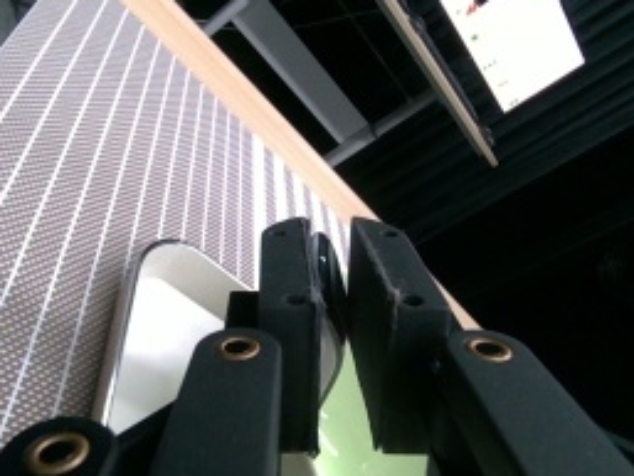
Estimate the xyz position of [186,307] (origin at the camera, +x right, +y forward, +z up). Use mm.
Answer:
(-54, 219, -29)

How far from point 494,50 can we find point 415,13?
0.352m

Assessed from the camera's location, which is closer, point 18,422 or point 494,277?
point 18,422

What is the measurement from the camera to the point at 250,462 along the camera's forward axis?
0.168 feet

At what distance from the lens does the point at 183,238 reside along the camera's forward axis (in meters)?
0.246

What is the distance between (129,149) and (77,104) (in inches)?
1.17

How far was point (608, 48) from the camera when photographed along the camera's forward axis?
2355 millimetres

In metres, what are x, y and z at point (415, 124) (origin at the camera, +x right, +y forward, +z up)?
(0.459, 2.552, 0.536)

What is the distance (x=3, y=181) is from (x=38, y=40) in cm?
8.7

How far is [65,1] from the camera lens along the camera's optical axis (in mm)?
259

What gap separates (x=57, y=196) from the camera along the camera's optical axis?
0.191m

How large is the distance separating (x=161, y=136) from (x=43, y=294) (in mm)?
129

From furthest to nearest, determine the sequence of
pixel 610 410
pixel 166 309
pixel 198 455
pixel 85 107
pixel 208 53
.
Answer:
pixel 610 410
pixel 208 53
pixel 85 107
pixel 166 309
pixel 198 455

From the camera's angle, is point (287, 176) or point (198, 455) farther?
point (287, 176)

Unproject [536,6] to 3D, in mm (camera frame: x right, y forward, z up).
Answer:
(782, 1949, 832)

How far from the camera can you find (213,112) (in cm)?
33.9

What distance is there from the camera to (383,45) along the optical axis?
209.0 cm

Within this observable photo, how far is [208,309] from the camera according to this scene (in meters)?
0.229

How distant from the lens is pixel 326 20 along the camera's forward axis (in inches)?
80.17

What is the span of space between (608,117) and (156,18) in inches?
104.05

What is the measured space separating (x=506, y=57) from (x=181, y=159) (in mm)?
2067

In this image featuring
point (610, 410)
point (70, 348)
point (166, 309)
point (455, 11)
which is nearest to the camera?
point (70, 348)

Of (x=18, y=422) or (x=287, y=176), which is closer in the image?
(x=18, y=422)
